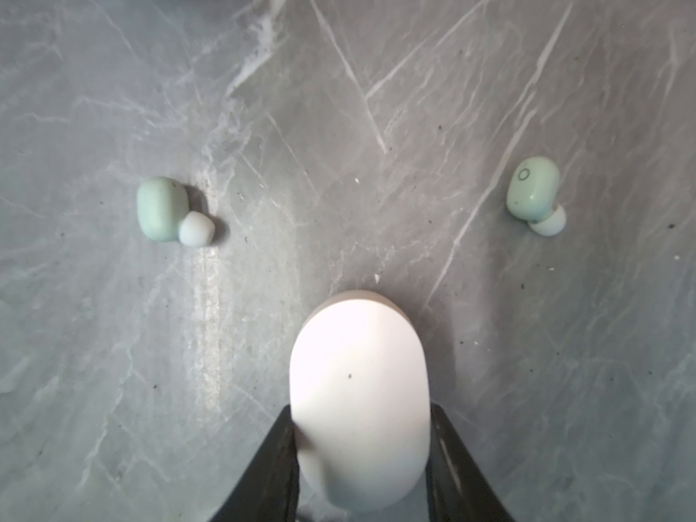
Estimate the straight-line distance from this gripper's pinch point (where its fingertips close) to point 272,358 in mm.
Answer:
42

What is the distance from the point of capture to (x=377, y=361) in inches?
3.22

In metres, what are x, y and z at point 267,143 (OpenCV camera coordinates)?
(-0.030, -0.042, 0.113)

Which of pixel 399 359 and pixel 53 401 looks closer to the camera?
pixel 399 359

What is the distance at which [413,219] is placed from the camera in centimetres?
11.3

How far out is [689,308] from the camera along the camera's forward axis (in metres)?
0.11

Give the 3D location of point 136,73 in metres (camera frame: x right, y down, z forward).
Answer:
(-0.079, -0.066, 0.113)

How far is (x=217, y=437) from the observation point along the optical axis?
0.396 ft

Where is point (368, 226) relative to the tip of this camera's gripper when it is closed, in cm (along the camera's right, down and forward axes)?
(0.4, -6.0, 1.8)

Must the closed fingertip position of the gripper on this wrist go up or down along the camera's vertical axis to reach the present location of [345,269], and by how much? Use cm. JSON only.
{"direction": "up", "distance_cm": 4.5}

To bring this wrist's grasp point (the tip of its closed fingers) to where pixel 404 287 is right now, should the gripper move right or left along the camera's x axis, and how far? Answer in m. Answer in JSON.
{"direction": "right", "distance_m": 0.018}

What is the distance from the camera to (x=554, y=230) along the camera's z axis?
0.10 meters

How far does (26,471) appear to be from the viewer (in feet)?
0.41

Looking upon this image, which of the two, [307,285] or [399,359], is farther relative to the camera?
[307,285]

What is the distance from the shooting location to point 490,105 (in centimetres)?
11.0

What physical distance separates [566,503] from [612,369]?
0.182 ft

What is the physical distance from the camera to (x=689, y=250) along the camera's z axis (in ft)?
0.36

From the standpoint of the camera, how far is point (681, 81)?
0.351 ft

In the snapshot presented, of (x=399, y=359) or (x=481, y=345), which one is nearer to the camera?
(x=399, y=359)

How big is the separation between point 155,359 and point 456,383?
0.12m

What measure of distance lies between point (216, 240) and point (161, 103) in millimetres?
52

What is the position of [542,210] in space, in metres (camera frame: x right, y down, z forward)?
(0.069, -0.017, 0.099)

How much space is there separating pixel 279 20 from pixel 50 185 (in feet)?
0.34

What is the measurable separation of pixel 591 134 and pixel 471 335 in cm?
8.9

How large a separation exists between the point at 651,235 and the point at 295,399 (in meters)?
0.15
